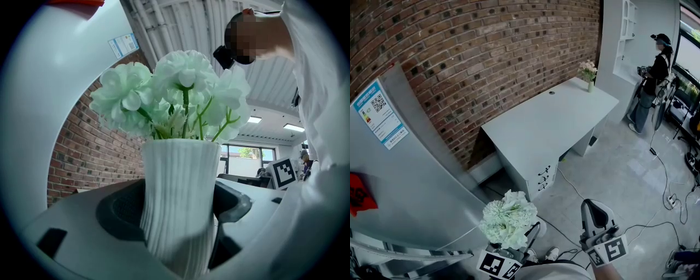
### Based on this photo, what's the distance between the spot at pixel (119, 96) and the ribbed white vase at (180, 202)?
roughly 126 millimetres

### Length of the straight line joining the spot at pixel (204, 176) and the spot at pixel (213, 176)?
roughly 14 millimetres

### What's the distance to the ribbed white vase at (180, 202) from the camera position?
roughly 67 millimetres

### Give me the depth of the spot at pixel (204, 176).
roughly 73 millimetres

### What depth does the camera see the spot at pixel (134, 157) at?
roughly 1060 millimetres

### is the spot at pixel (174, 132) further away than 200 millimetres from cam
no

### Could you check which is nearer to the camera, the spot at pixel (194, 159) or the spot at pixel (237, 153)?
the spot at pixel (194, 159)

